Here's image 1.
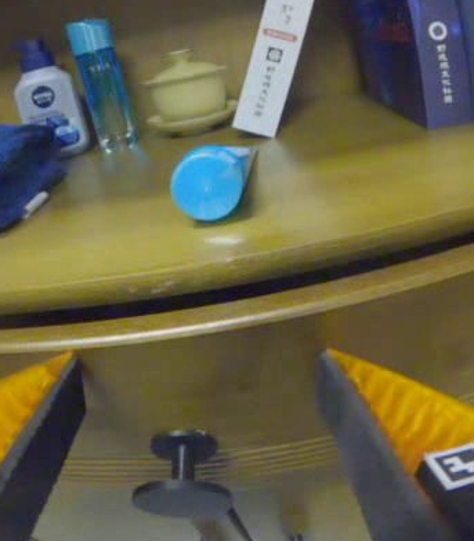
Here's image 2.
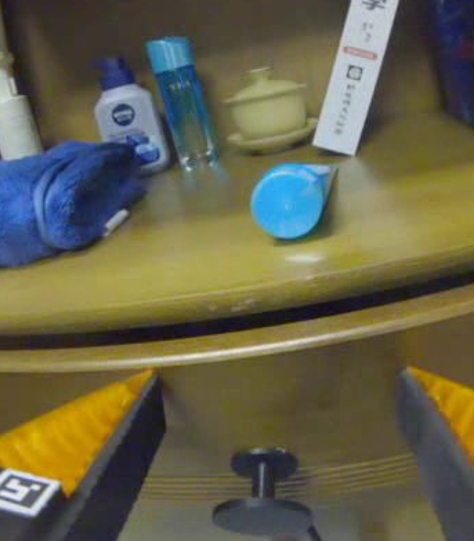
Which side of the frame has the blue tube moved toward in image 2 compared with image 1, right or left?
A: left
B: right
B
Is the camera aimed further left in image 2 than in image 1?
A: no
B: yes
B
